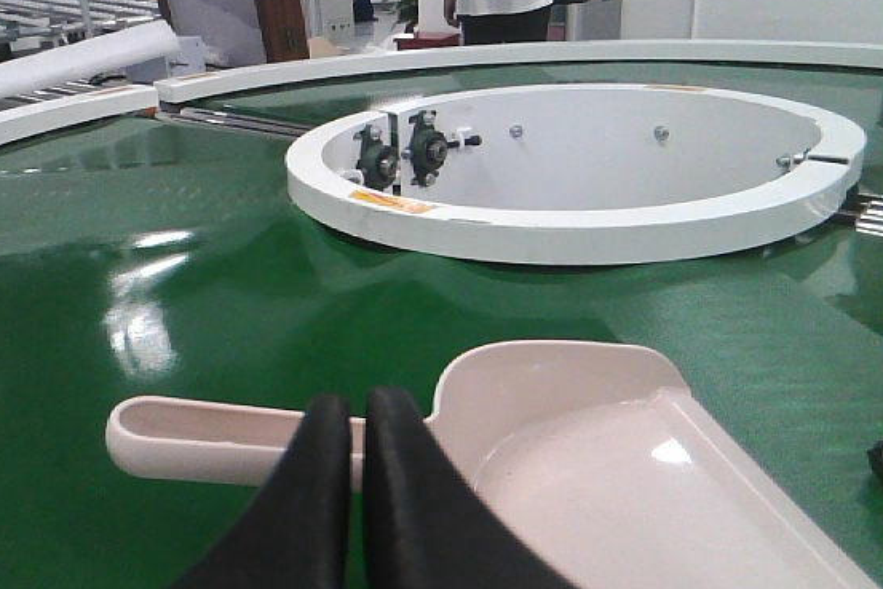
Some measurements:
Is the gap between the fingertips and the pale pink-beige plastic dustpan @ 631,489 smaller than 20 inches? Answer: yes
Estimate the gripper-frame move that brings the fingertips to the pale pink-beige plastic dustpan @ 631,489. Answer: right by 5.1 inches, down by 6.6 inches, forward by 7.8 inches
